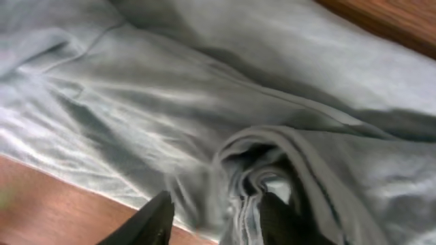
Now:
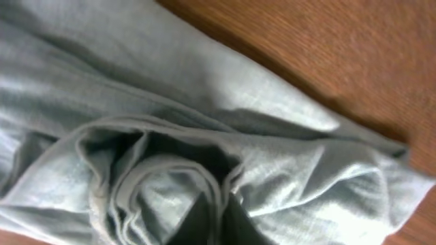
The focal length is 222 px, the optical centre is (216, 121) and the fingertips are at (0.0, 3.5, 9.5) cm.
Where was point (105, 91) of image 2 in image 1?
[262, 98]
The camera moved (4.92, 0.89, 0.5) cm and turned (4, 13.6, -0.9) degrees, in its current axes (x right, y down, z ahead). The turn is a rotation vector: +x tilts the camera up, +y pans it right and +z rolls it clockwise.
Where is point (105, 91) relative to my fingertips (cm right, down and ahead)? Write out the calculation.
In image 1: (262, 98)
Lens distortion: small
Corrected for the turn = (262, 98) rotated by (-4, -13.6, 0.9) degrees = (209, 114)
Shift in x = 209 − 105 = 104 px
Pixels from centre = 209 − 216 = -7 px
Depth = (focal length × move right − pixels from centre × move ahead) / shift = (222 × 4.92 − (-7) × 0.5) / 104 = (1092.24 − (-3.5)) / 104 = 1095.74 / 104 = 10.5 cm
Right of the camera = (x − centre x) × depth / focal length = (105 − 216) × 10.5 / 222 = -5.2 cm
Down from the camera = (y − centre y) × depth / focal length = (91 − 121) × 10.5 / 222 = -1.4 cm
Offset = (right, down, depth) − fingertips = (-5.2, -1.4, 10.5) − (0.0, 3.5, 9.5) = (-5.2, -4.9, 1.0) cm
Between the fingers? no
